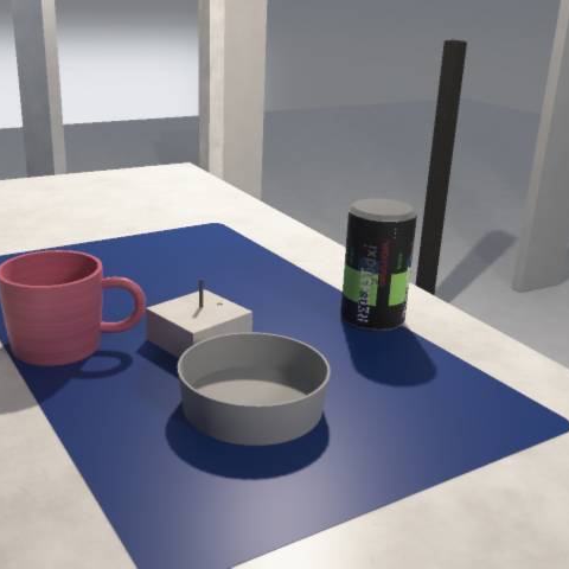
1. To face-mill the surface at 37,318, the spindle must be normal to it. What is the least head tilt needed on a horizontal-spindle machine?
roughly 4°
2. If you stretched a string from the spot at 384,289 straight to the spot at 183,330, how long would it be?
roughly 203mm
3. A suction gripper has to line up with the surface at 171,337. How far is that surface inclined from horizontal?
roughly 90°
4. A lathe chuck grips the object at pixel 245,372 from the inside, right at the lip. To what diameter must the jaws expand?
roughly 119mm
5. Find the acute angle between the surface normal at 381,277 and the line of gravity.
roughly 90°
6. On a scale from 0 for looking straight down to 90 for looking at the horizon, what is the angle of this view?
roughly 68°
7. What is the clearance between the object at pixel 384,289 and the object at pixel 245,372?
roughly 119mm
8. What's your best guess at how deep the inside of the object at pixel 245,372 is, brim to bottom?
roughly 31mm
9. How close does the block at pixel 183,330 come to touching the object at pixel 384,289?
roughly 106mm
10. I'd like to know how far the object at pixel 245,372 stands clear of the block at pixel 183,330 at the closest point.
roughly 22mm
